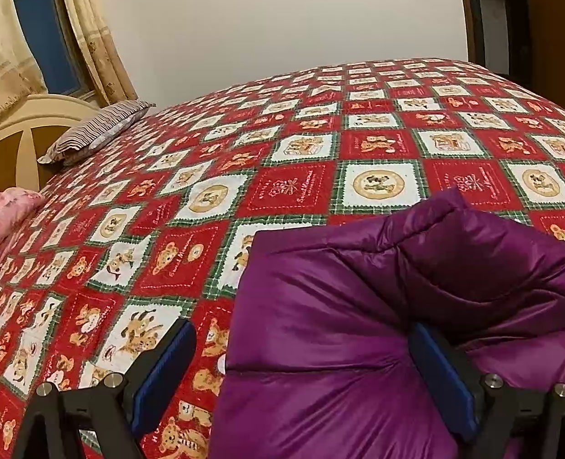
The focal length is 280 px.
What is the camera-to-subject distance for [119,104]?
3.998 ft

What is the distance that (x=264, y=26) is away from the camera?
1.565 metres

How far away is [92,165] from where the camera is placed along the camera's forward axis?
816 millimetres

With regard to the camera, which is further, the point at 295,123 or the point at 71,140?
the point at 71,140

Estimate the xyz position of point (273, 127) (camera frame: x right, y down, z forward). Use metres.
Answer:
(-0.018, -0.181, 0.476)

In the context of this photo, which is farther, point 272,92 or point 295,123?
point 272,92

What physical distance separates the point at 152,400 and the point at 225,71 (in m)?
2.144

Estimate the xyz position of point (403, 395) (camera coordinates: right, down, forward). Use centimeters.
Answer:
(3.9, 5.5, 7.5)

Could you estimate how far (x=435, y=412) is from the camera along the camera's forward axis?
6.4 cm

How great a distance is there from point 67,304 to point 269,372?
302mm

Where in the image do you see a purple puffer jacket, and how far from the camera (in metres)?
[390,275], 0.093 metres

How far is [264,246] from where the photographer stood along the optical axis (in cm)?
11.4

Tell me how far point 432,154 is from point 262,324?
0.294 meters

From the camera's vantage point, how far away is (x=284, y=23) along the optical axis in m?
1.542

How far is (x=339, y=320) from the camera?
0.093m

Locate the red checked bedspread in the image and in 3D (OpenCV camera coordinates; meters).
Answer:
(299, 148), at (0.021, -0.108, 0.364)

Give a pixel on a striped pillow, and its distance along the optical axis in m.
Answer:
(94, 134), 1.004 m

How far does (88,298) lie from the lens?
25.8cm

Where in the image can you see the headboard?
(17,134)

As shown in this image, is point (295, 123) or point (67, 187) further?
point (67, 187)

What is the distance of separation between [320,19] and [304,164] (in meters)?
1.797
